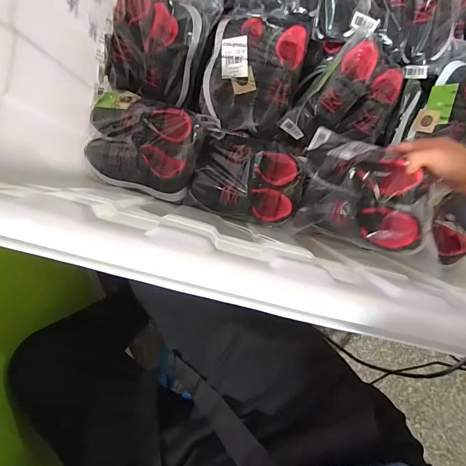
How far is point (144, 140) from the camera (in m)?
0.627
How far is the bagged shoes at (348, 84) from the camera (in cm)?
66.6
